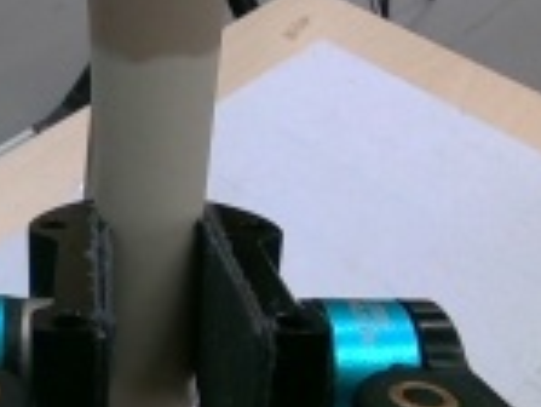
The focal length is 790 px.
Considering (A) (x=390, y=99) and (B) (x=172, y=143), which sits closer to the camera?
(B) (x=172, y=143)

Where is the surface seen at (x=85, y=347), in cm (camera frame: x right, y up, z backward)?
(-1.7, -1.3, -7.2)

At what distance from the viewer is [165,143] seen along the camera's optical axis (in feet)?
0.294

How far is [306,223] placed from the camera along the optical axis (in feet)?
1.696

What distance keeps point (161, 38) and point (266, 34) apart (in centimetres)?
61.1

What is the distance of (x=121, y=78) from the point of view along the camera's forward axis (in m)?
0.088

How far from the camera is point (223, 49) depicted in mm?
661

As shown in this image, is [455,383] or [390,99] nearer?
[455,383]

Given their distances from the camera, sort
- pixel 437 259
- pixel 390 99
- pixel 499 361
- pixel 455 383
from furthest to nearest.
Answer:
pixel 390 99
pixel 437 259
pixel 499 361
pixel 455 383

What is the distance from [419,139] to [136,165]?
0.528 meters

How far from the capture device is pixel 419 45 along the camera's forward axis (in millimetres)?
720

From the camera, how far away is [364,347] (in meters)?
0.082

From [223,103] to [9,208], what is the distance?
189 mm

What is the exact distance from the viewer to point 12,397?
0.065m

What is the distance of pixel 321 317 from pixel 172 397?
31 millimetres

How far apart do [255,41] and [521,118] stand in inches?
8.27

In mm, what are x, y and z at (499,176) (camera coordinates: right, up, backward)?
(149, 18, -592)

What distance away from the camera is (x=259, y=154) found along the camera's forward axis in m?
0.556

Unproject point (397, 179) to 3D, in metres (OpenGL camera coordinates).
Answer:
(0.080, 0.015, -0.565)

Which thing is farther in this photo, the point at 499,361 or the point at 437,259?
the point at 437,259

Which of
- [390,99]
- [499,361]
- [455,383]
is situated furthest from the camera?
[390,99]

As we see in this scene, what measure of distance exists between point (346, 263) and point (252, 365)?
0.422 meters

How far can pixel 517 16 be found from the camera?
2173mm
